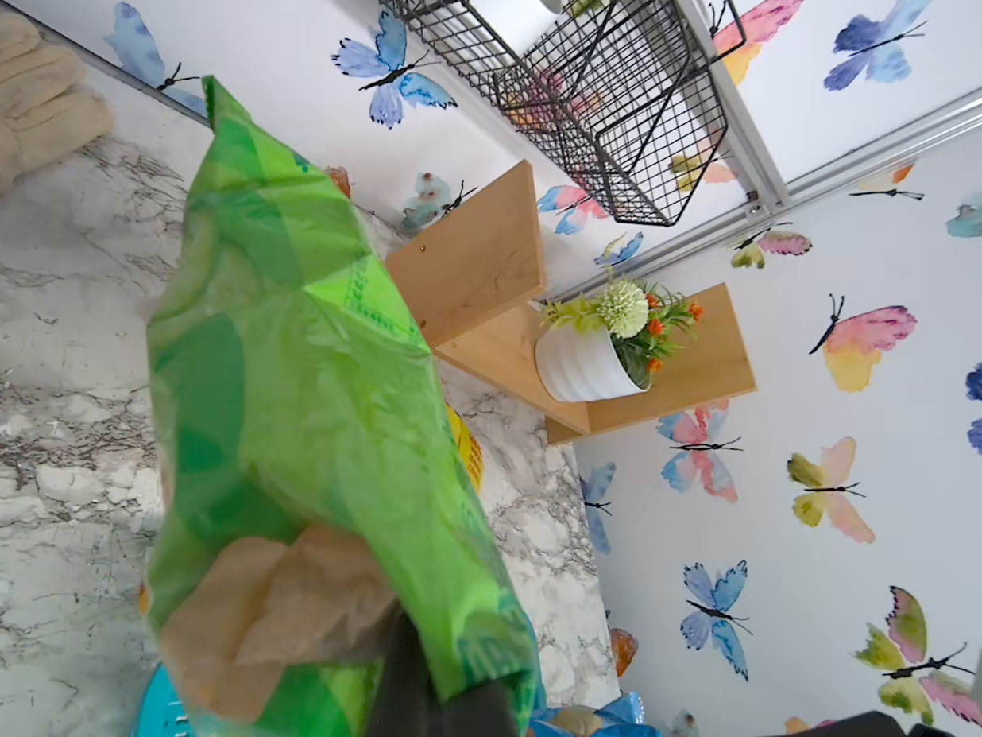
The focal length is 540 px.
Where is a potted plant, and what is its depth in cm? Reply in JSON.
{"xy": [608, 342], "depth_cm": 63.9}
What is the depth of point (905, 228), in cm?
71.5
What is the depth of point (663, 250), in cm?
91.2
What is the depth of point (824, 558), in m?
0.70
